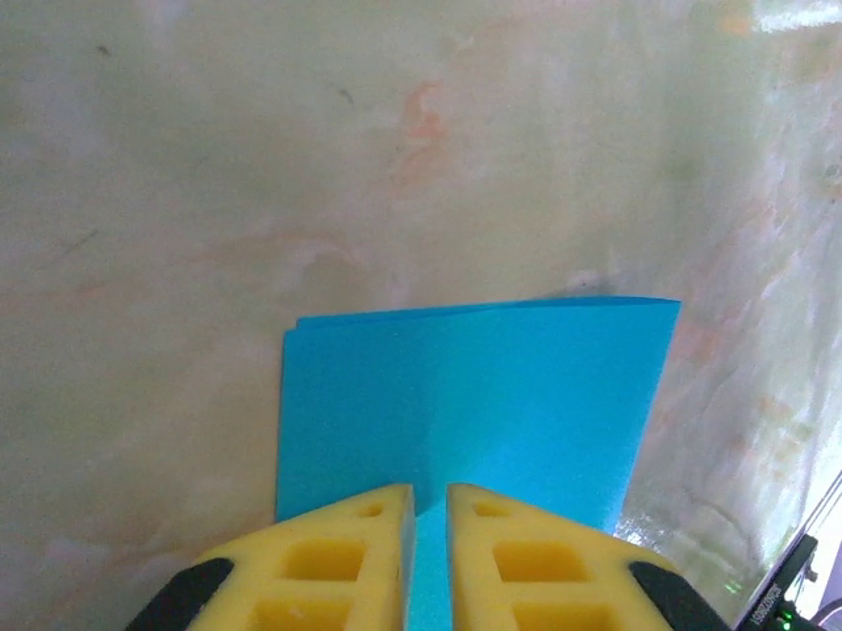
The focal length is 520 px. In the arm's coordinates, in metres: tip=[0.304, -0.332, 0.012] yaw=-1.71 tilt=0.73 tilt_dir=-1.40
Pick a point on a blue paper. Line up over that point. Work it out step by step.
Blue paper: at (521, 400)
Going straight down, the gripper lands at: (427, 476)
Error right in the picture ≈ 0.022 m
Error up in the picture ≈ 0.009 m
Picture right, in the arm's axes = (cos(yaw), sin(yaw)) = (cos(-1.71), sin(-1.71)) = (-0.139, -0.990)
Picture up, in the arm's axes = (-sin(yaw), cos(yaw)) = (0.990, -0.139)
Move = error right * picture right + error up * picture up = 0.022 * (-0.139, -0.990) + 0.009 * (0.990, -0.139) = (0.006, -0.023) m
Target = tip + move = (0.304, -0.332) + (0.006, -0.023) = (0.310, -0.355) m
Distance to move = sqrt(0.006^2 + (-0.023)^2) = 0.024 m
Lined up before the move (within 0.02 m)? 0.024 >= 0.02, so no
